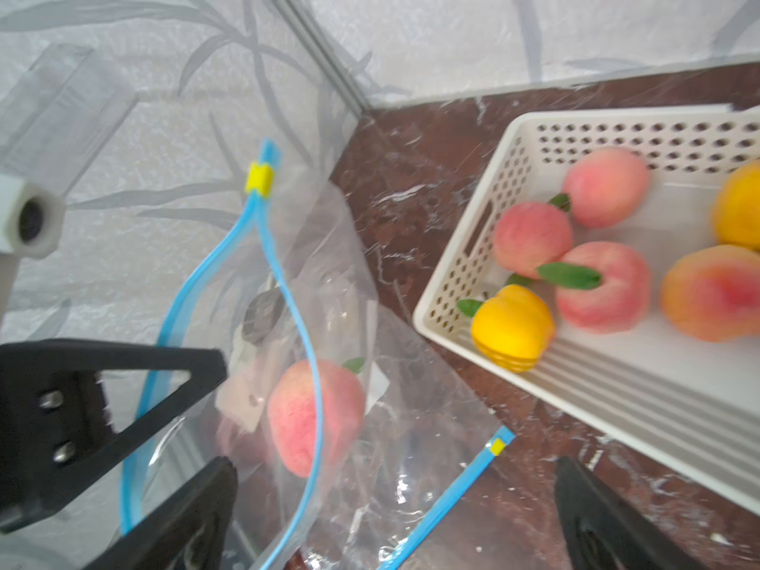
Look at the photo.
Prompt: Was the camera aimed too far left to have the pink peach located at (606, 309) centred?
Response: Yes

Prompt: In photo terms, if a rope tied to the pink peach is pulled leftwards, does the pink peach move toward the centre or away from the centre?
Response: Toward the centre

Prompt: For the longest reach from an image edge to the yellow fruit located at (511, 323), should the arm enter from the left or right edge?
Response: Left

